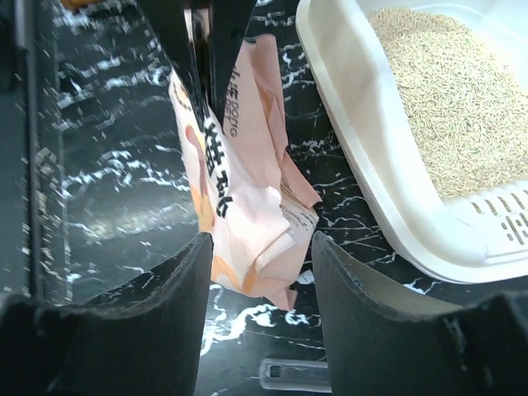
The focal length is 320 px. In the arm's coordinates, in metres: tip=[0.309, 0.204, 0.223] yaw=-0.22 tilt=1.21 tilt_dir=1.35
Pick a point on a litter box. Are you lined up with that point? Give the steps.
Litter box: pixel (468, 239)
Where the gripper would land if it went straight down: (264, 255)
Offset right in the image ≈ 0.158 m
Offset up in the image ≈ 0.022 m
Image right, in the arm's axes = (cos(yaw), sin(yaw)) = (cos(-0.22), sin(-0.22)) = (0.976, -0.218)
Image up, in the arm's axes = (-sin(yaw), cos(yaw)) = (0.218, 0.976)
Move = offset right * image right + offset up * image up = 0.158 * (0.976, -0.218) + 0.022 * (0.218, 0.976) = (0.159, -0.013) m
Goal = tip + move = (0.309, 0.204) + (0.159, -0.013) = (0.468, 0.191) m
Length of the move = sqrt(0.159^2 + (-0.013)^2) = 0.160 m
Lined up (within 0.02 m)? 0.160 >= 0.02, so no
